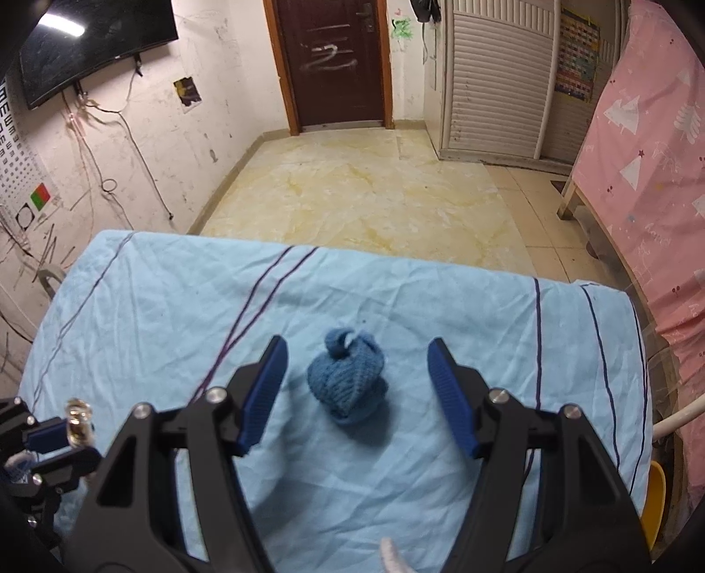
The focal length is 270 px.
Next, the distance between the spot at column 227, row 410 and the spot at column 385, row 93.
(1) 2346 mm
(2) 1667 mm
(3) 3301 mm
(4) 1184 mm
1
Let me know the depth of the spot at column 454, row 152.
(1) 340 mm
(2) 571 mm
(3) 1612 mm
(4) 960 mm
3
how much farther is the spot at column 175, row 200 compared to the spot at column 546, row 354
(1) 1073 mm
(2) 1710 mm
1
